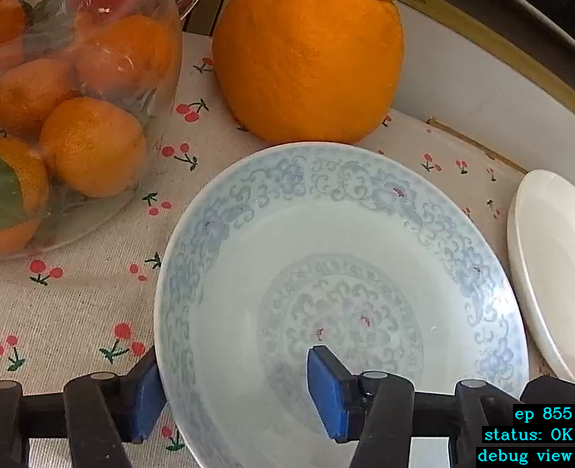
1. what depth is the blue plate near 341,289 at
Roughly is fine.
18 cm.
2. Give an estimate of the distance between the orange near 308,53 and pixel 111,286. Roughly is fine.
11 cm.
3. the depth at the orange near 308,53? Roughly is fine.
16 cm.
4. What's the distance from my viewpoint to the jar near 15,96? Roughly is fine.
10 cm.
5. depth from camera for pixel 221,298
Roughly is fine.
16 cm.
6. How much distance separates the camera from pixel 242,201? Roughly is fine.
16 cm.
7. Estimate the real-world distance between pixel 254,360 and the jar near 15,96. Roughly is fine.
11 cm.
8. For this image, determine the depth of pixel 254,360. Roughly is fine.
15 cm.
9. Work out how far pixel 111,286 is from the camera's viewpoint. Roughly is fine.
14 cm.
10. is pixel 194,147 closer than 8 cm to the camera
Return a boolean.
False
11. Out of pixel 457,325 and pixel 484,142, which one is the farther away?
Pixel 484,142.
